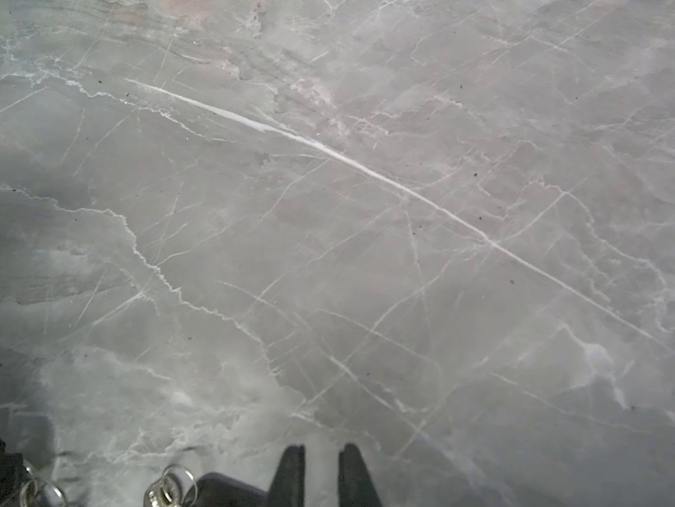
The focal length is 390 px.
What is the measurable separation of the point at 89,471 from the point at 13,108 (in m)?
0.253

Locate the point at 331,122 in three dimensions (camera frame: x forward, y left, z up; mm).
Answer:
(245, 3, 78)

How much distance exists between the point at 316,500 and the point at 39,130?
0.939ft

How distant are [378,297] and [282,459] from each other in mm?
120

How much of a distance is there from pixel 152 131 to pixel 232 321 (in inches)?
5.59

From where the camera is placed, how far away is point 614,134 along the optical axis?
0.738ft

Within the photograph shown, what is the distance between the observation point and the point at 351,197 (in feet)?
0.730

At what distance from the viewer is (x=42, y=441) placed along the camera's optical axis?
0.182 meters

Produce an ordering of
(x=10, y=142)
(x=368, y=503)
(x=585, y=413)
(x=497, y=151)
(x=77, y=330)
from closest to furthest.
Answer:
(x=368, y=503)
(x=585, y=413)
(x=77, y=330)
(x=497, y=151)
(x=10, y=142)

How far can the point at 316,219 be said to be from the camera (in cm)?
21.8

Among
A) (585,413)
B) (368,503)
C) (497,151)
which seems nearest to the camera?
(368,503)

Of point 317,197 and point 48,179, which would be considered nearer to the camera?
point 317,197

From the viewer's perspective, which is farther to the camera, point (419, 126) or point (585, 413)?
point (419, 126)

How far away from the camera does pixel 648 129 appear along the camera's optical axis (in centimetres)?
22.5

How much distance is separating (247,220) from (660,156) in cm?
22.6

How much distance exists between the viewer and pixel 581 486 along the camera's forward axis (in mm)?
162

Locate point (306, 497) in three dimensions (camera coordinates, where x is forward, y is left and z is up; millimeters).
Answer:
(166, 13, -95)

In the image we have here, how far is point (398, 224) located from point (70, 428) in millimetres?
189

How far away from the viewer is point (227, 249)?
0.215 m

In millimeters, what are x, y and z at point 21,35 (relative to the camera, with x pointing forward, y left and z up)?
(309, 265, 171)

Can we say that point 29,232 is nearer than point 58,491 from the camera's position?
No

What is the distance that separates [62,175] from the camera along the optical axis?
24.6 centimetres

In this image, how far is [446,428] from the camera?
173 millimetres
